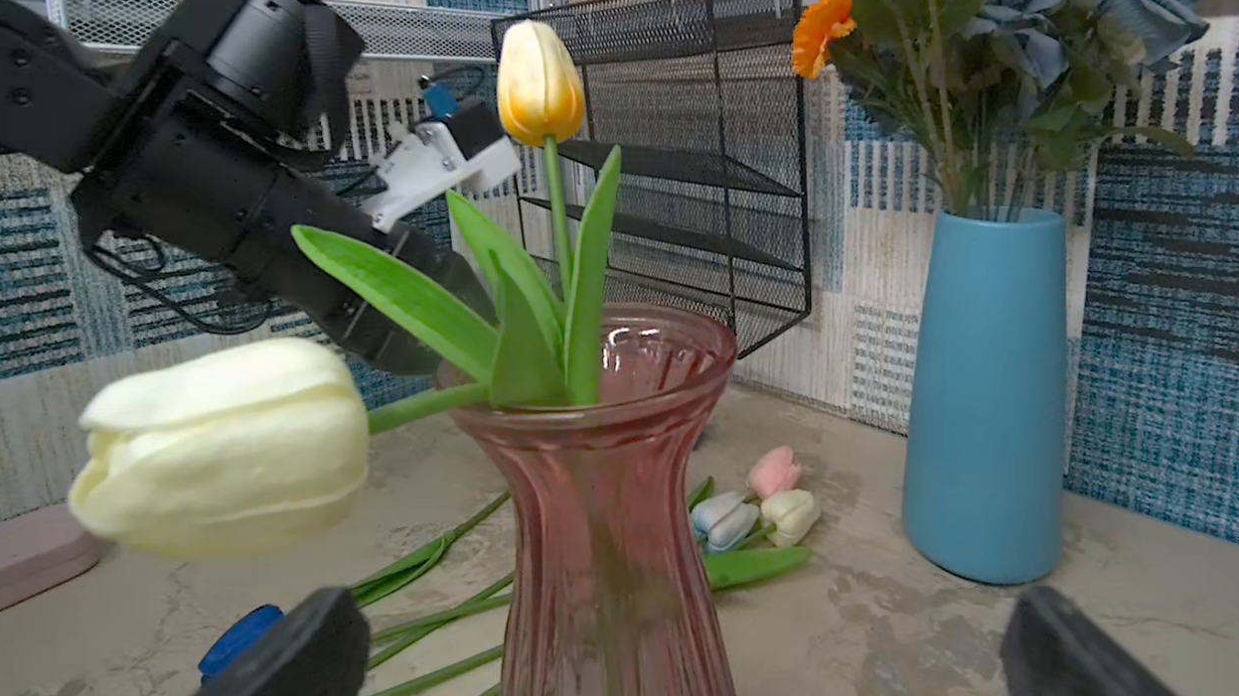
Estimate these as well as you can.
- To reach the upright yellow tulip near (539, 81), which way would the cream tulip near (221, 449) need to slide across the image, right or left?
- Right
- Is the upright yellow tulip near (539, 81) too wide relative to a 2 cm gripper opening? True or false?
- True
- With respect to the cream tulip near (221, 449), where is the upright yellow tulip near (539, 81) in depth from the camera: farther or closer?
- Farther
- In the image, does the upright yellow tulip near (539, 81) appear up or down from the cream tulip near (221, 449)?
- Up
